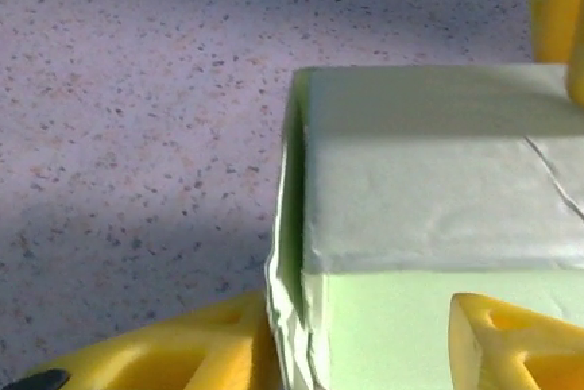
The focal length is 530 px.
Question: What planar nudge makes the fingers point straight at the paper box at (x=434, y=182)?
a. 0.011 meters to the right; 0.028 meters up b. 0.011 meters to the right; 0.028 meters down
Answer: a

